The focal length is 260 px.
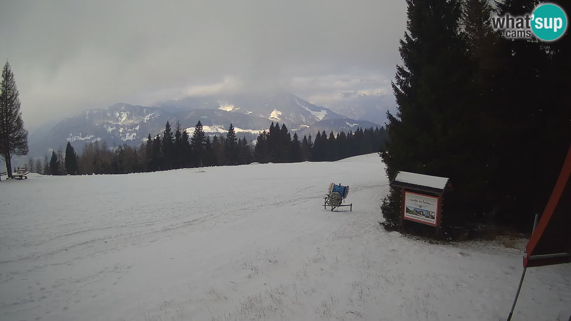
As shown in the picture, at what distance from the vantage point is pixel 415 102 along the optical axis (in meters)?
11.4

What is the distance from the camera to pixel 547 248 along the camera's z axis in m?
4.68

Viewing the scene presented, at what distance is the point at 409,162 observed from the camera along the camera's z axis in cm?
1114

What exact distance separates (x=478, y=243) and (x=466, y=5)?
12250mm

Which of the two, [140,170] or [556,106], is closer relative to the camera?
[556,106]

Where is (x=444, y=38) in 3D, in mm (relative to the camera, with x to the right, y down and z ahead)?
(6490, -4996, 10789)

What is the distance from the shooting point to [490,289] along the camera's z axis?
6.41 m

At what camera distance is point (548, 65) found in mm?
9188

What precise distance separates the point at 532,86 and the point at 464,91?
2.14 m

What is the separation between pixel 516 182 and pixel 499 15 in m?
6.74

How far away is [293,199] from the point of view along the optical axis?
2183cm

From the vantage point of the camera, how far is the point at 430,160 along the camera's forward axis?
10672mm

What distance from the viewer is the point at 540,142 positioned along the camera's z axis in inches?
361

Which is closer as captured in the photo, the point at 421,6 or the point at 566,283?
the point at 566,283

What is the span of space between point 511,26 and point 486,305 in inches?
402

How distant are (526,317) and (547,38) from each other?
358 inches

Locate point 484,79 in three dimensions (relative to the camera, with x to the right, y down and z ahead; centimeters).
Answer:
(784, -317, 1039)

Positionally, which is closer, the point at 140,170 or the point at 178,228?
the point at 178,228

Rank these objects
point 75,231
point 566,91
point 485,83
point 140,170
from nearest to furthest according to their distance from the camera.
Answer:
point 566,91, point 485,83, point 75,231, point 140,170

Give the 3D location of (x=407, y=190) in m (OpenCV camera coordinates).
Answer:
(5.08, 1.23, 10.97)

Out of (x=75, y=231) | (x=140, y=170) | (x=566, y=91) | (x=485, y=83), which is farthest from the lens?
(x=140, y=170)

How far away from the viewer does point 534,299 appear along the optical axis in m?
5.87

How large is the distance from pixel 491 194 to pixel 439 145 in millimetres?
2527
